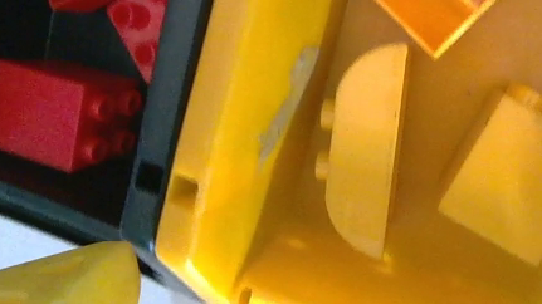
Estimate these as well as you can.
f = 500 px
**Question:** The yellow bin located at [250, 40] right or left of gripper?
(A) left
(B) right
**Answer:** A

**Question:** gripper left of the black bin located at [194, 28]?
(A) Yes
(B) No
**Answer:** B

